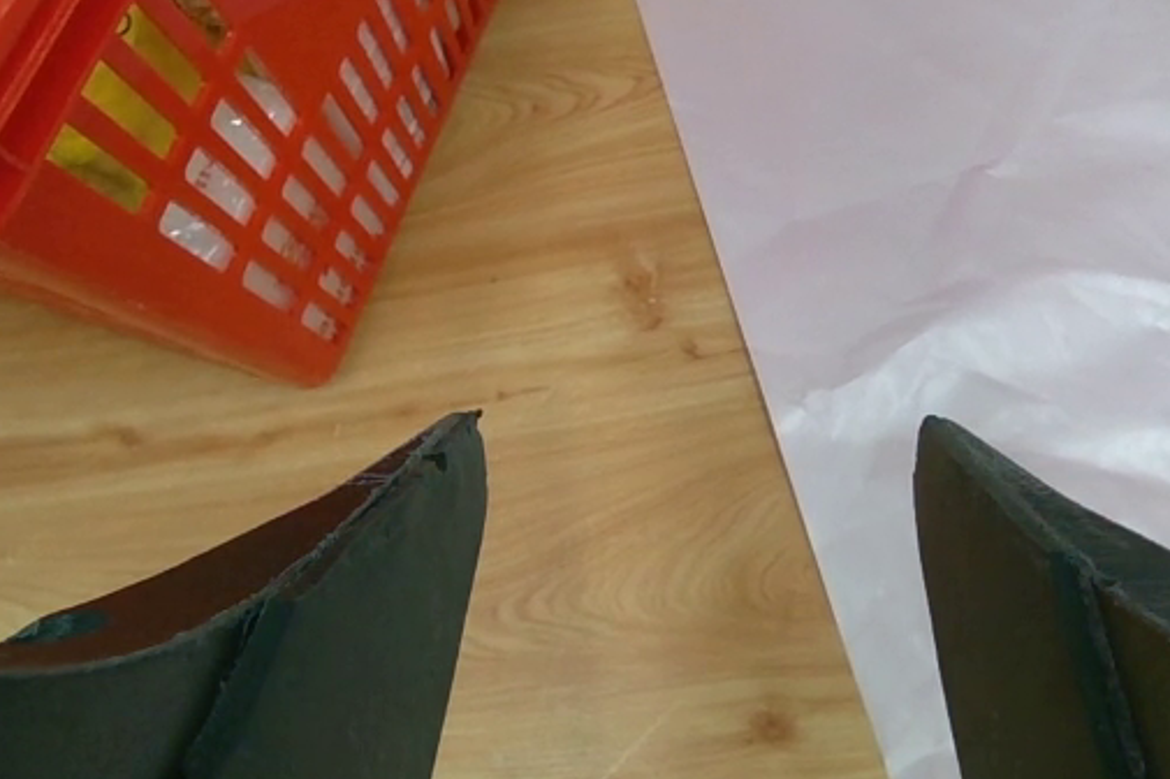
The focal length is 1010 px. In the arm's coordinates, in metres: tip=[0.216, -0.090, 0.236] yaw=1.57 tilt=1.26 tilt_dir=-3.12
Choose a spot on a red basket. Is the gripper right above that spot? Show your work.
Red basket: pixel (137, 151)
Where the gripper would land: (731, 594)
Gap right in the image: about -0.130 m
Gap up in the image: about 0.078 m
Image right, in the arm's axes = (cos(yaw), sin(yaw)) = (cos(1.57), sin(1.57)) = (0.001, 1.000)
Image up, in the arm's axes = (-sin(yaw), cos(yaw)) = (-1.000, 0.001)
Move = gap right * image right + gap up * image up = -0.130 * (0.001, 1.000) + 0.078 * (-1.000, 0.001) = (-0.078, -0.130) m
Goal = tip + move = (0.216, -0.090) + (-0.078, -0.130) = (0.138, -0.220) m
Length of the move = sqrt((-0.078)^2 + (-0.130)^2) = 0.152 m
Lined up (within 0.02 m)? 0.152 >= 0.02, so no
